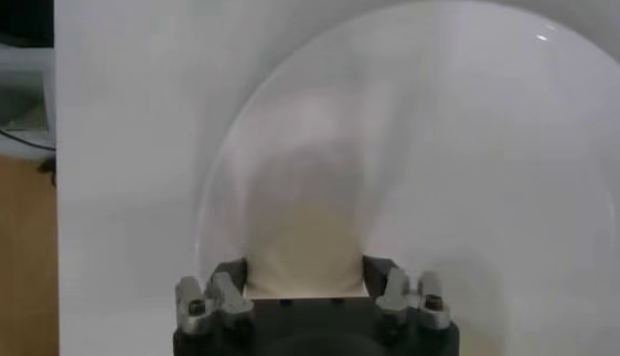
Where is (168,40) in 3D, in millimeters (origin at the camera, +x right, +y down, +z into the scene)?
(-97, -94, 246)

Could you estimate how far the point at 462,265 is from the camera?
251 millimetres

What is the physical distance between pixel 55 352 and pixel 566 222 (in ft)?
3.99

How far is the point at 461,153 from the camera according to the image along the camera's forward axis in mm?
248

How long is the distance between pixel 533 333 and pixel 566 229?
0.246 ft

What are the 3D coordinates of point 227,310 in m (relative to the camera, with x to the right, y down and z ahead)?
(-0.034, 0.055, 0.147)

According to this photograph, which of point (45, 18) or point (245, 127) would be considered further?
point (45, 18)

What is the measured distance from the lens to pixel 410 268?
24.9cm

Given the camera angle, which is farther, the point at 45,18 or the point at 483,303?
the point at 45,18

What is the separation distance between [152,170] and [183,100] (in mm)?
52

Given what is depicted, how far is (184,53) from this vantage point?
247mm

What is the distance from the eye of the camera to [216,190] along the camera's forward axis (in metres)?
0.23

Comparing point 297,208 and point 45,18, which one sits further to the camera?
point 45,18

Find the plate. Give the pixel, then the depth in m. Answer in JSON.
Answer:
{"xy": [470, 144], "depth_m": 0.248}

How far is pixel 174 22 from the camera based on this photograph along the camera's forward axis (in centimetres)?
24.6

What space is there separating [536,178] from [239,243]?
203mm

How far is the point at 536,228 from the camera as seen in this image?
0.25 metres

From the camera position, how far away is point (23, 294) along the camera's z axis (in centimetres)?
95.0
